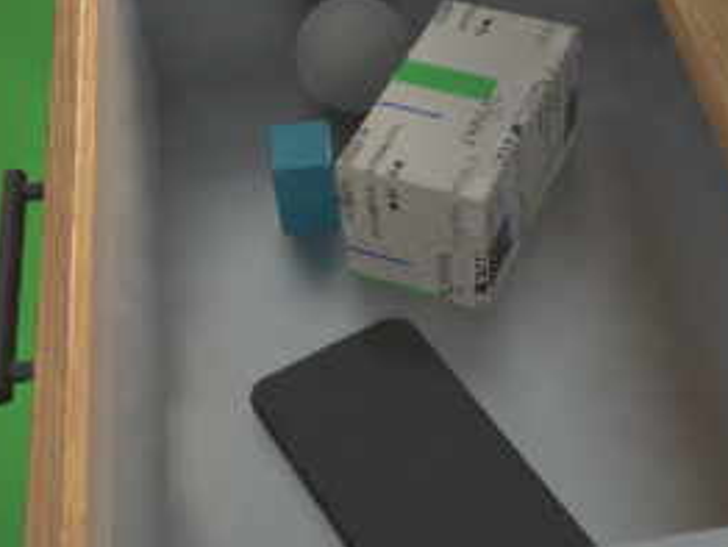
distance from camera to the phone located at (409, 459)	20.0 inches
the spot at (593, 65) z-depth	26.6 inches
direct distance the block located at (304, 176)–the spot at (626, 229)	5.8 inches
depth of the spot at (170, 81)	27.3 inches
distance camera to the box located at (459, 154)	21.1 inches
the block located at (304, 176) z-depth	22.9 inches
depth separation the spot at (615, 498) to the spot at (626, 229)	3.9 inches
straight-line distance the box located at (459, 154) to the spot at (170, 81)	8.4 inches
